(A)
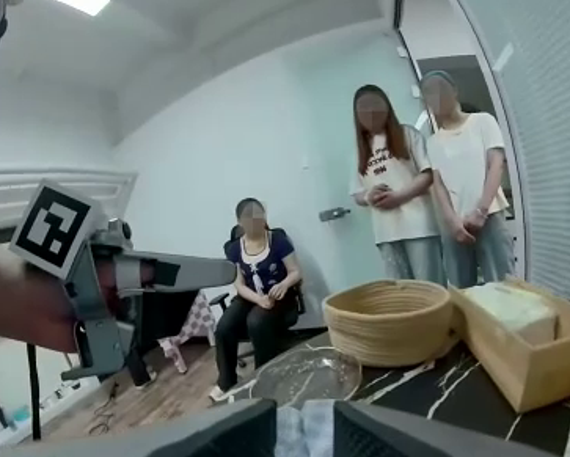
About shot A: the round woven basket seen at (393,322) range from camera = 0.3m
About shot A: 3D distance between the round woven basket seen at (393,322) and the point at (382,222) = 1.1m
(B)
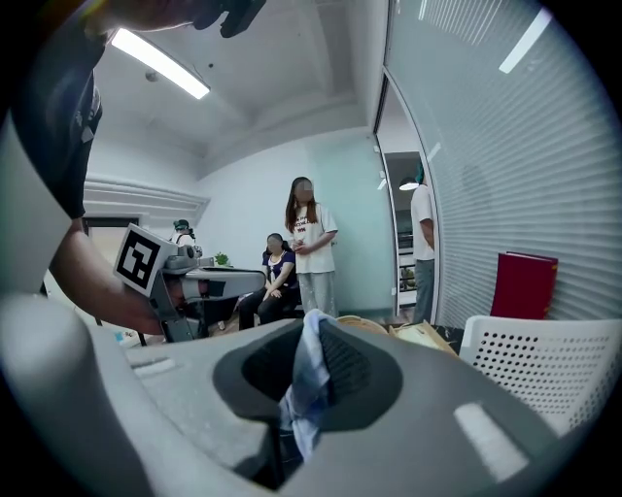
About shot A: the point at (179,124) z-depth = 2.4m
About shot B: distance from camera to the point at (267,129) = 2.0m
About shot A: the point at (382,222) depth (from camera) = 1.3m
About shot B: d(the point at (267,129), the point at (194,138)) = 1.6m
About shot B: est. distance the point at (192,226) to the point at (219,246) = 0.8m
